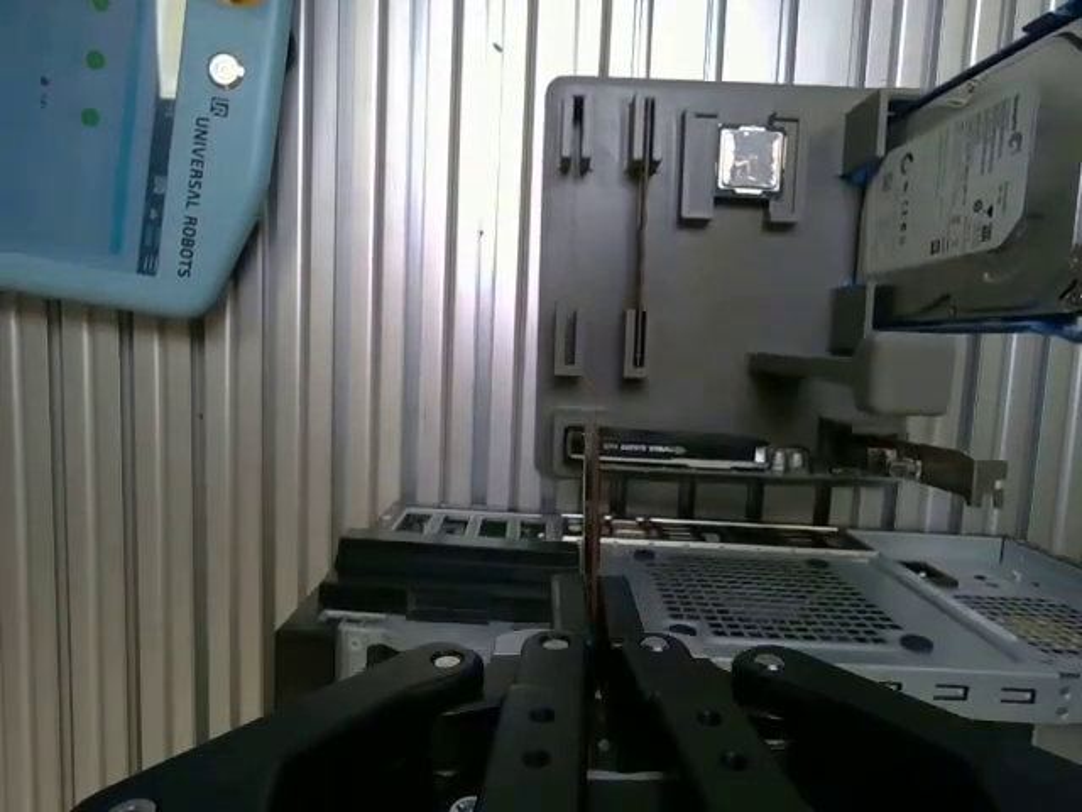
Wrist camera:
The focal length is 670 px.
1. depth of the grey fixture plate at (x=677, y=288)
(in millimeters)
About 362 millimeters.
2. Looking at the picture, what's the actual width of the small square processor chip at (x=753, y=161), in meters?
Close to 0.034 meters.
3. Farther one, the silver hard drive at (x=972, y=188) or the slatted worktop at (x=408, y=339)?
The slatted worktop is farther.
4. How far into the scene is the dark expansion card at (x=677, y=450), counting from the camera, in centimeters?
Looks like 30.0 centimeters.
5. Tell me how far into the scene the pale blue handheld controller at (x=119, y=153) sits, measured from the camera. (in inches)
It's about 13.1 inches away.
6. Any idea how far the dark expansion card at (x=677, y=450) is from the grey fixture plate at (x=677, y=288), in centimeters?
They're about 10.6 centimeters apart.
